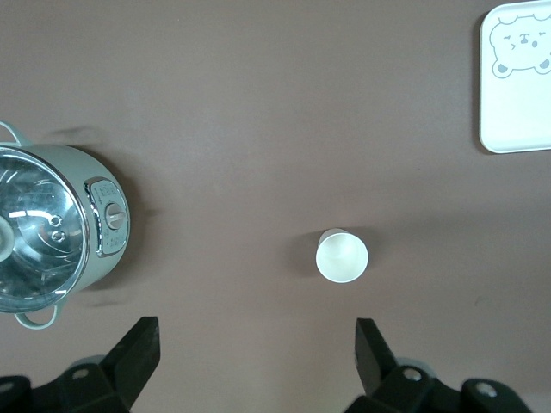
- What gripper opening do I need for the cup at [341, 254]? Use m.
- about 0.077 metres
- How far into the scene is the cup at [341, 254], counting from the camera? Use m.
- about 0.493 metres
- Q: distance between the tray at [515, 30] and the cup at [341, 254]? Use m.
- about 0.436 metres
